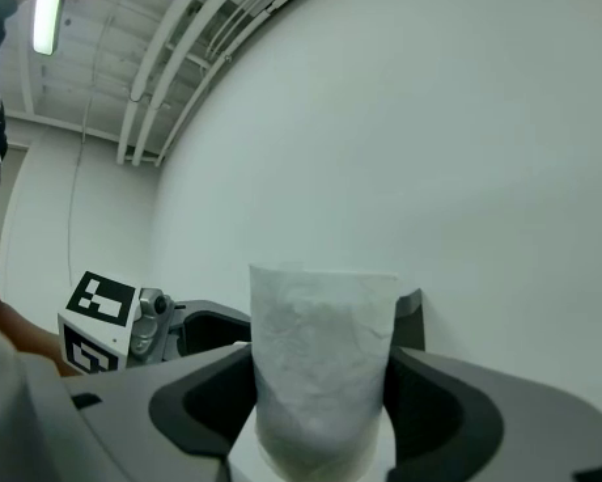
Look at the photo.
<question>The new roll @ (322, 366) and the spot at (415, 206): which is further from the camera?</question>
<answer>spot at (415, 206)</answer>
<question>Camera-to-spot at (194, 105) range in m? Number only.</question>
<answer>1.358</answer>
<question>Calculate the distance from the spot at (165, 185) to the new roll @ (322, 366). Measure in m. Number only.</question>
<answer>1.978</answer>
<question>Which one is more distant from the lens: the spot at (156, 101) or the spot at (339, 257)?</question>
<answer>spot at (156, 101)</answer>
